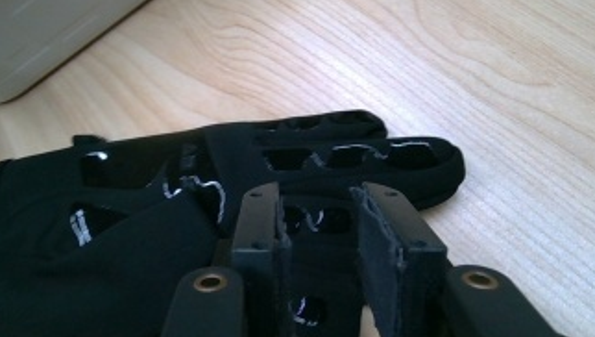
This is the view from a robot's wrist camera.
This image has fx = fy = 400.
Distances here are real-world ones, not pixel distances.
distance from the spot at (398, 69) to the spot at (294, 210) is roughly 8.8cm
The distance from the camera to the spot at (294, 210) is 14.5cm.
From where the picture was taken, the spot at (296, 126) is about 17.2cm away.
Between the spot at (126, 145) and the spot at (252, 278), the lens is nearest to the spot at (252, 278).
In this image, the depth of the spot at (440, 36) is roughly 19.2cm.
